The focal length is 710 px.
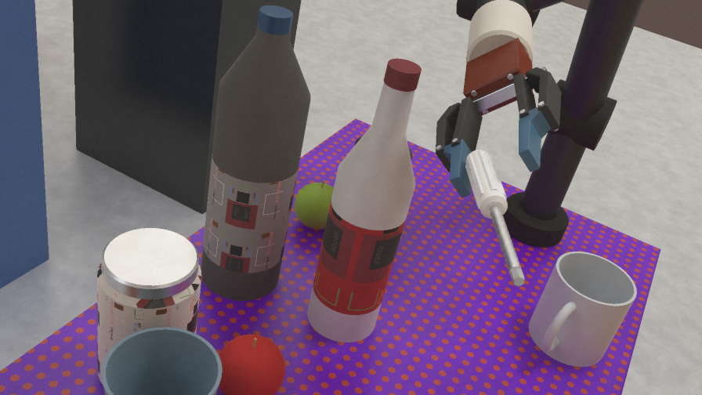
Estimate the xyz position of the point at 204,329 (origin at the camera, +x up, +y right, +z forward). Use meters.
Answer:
(-0.135, -0.150, 0.728)

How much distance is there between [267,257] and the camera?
751 millimetres

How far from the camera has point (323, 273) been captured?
2.363ft

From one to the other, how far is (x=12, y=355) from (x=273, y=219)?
1118 mm

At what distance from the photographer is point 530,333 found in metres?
0.818

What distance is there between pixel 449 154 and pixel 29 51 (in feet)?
4.008

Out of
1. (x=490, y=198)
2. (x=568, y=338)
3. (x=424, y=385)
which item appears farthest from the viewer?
(x=568, y=338)

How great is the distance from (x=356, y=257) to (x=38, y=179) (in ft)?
4.045

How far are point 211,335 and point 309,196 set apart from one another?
0.745 feet

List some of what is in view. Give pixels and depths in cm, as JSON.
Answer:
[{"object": "jar", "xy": [146, 286], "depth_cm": 56.4}, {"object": "screwdriver", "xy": [493, 205], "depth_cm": 48.9}, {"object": "bottle", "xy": [367, 216], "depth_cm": 66.1}]

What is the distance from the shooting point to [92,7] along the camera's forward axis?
1.961m

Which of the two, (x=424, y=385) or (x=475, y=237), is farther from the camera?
(x=475, y=237)

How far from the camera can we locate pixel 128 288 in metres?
0.564

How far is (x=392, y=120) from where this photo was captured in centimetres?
63.0

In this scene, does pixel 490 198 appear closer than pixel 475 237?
Yes

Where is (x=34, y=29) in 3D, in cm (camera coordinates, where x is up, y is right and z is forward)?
(34.9, -65.8, 147.7)

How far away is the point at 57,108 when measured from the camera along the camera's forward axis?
244.1 centimetres

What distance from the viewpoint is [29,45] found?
1484 mm
